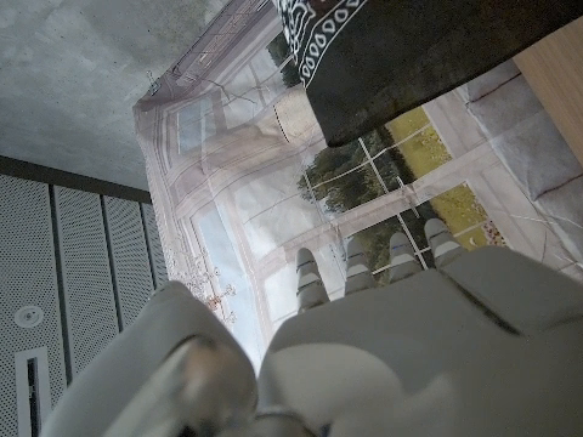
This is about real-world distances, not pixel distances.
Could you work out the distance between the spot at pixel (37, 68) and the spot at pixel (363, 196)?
approximately 110.0 centimetres

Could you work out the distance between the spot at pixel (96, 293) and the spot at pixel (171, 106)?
approximately 86.8 centimetres

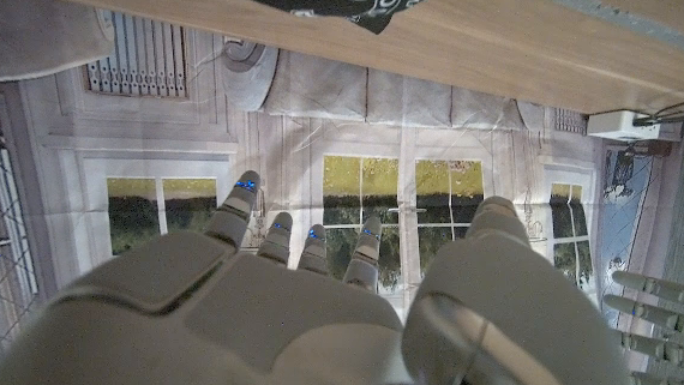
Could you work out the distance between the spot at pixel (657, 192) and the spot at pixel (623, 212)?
approximately 13.4 centimetres

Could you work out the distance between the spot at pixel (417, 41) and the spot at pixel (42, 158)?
approximately 58.0 centimetres

